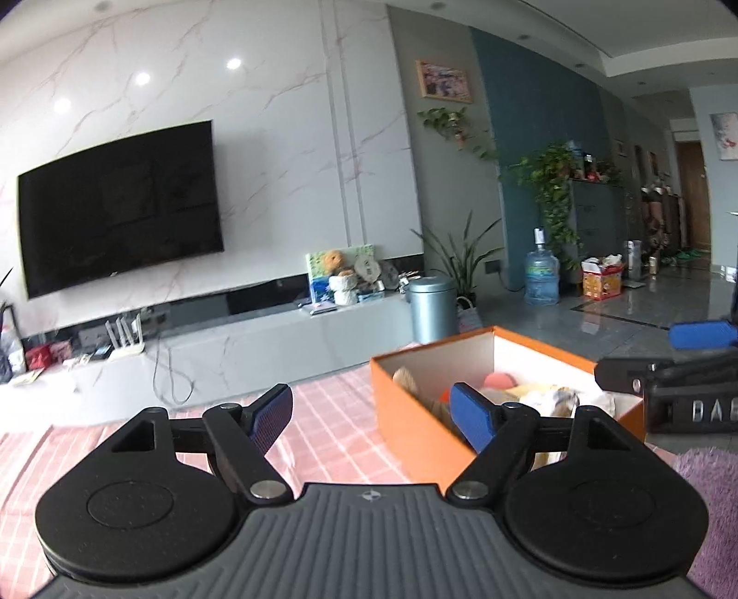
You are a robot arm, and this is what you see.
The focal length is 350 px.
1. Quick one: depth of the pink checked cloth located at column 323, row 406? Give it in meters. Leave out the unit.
0.581
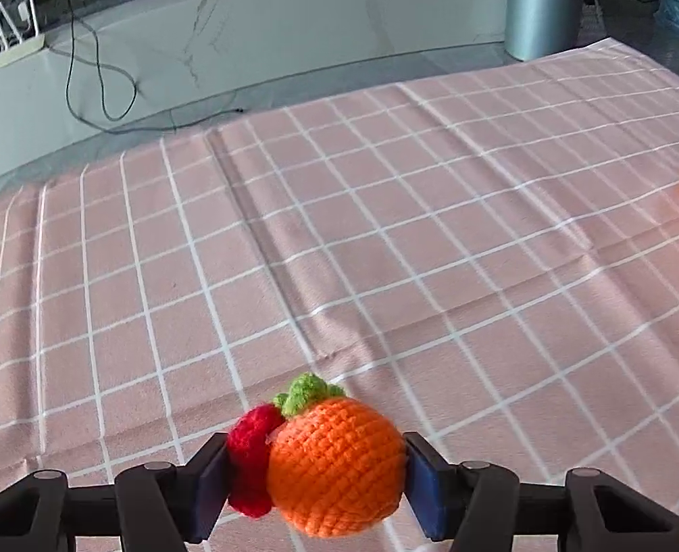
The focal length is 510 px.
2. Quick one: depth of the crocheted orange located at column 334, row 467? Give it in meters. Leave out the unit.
0.109
